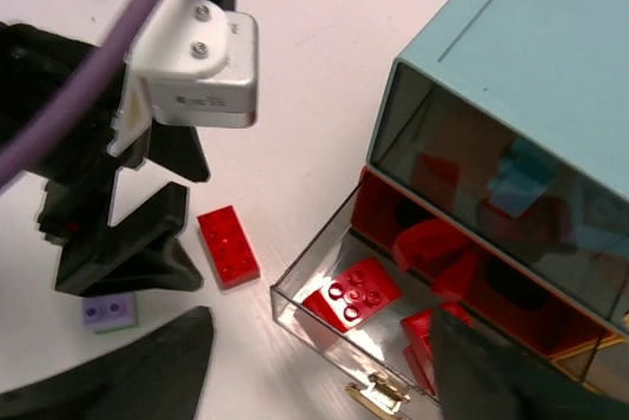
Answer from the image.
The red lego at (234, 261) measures 30 mm across.
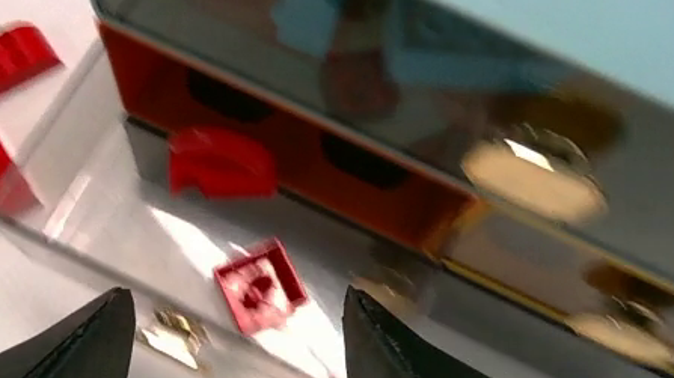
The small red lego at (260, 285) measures 31 mm across.
